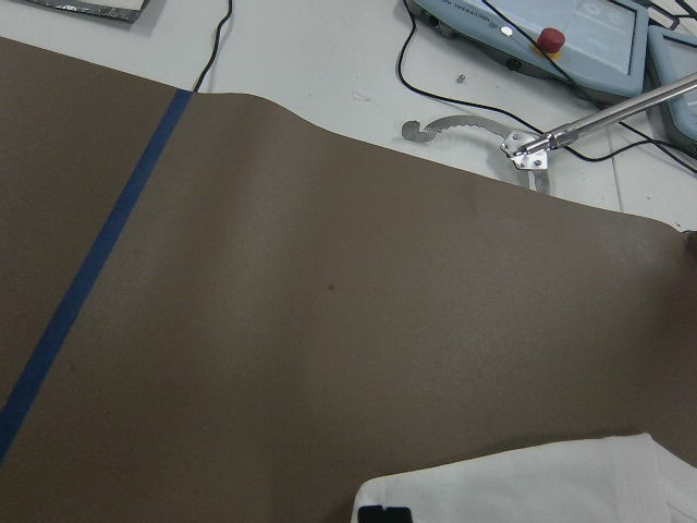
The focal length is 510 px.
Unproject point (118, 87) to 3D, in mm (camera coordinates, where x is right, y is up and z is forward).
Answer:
(-145, 111, 318)

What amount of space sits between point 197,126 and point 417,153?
24.3 centimetres

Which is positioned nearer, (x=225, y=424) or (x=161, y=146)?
(x=225, y=424)

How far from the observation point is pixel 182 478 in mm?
214

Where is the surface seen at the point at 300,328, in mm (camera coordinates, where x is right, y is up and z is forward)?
(-25, -33, 261)

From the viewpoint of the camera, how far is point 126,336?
0.24 m

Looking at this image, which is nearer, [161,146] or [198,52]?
[161,146]

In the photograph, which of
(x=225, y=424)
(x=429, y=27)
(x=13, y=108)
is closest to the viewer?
(x=225, y=424)

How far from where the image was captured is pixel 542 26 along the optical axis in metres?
0.61

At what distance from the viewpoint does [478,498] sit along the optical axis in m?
0.24

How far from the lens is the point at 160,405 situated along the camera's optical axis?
8.93 inches

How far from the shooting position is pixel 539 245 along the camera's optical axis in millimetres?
327

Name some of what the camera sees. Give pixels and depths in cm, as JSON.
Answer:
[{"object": "metal hook", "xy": [463, 121], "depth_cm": 51.3}]

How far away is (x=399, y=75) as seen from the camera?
55.5 centimetres

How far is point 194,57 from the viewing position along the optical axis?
1.649 ft

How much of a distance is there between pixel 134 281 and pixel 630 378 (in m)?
0.28

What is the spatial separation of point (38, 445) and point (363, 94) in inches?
16.94

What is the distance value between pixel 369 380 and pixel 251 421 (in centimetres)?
6.1
